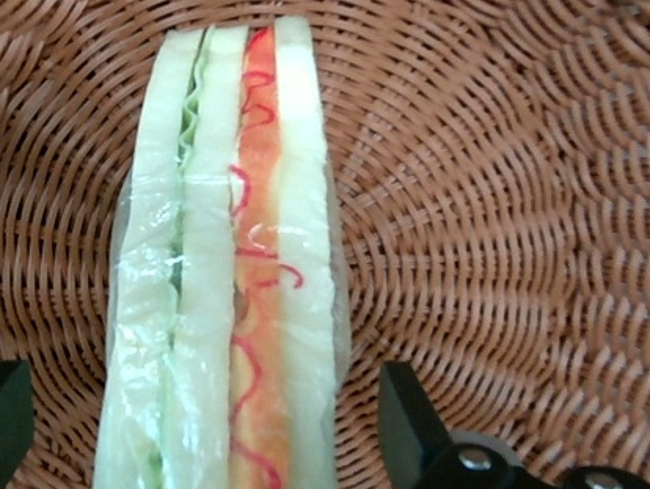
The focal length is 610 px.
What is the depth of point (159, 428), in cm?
12.1
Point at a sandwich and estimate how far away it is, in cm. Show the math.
Location: (222, 296)
Opposite edges: (111, 277), (339, 290)
Size in the image = √((339 - 111)² + (290 - 277)²) = 228 px
Real size ≈ 5.2 cm
Depth = focal length × real size / size in the image = 610 × 5.2 / 228 = 13.9 cm
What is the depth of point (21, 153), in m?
0.21
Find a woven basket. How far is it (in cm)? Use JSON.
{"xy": [503, 109], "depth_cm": 21.2}
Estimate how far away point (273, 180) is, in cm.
15.0
